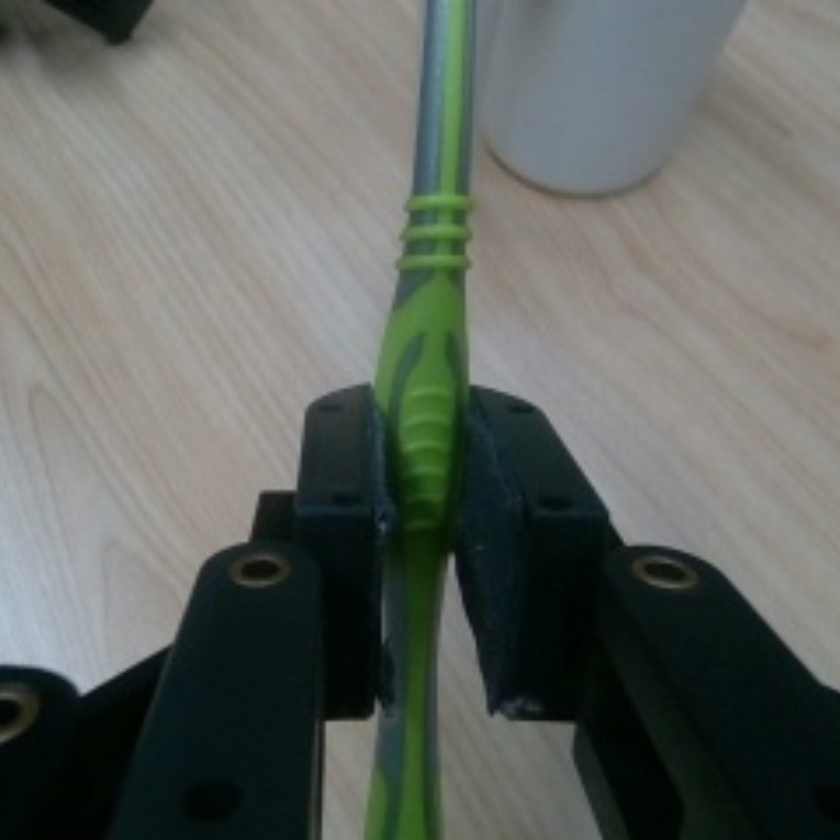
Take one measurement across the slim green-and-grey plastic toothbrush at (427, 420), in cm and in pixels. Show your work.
Real size ~ 1.0 cm
Endpoints: (382, 419), (462, 421)
Size in pixels = sqrt((462 - 382)**2 + (421 - 419)**2) = 80 px
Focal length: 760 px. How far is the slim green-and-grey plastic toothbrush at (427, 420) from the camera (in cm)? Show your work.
Distance = focal length * real size / size in pixels = 760 * 1.0 / 80 = 9.5 cm
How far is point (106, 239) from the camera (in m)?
0.265
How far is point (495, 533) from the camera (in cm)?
8.3
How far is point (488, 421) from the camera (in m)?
0.093
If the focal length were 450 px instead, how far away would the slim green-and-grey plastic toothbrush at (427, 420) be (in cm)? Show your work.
Distance = focal length * real size / size in pixels = 450 * 1.0 / 80 = 5.6 cm
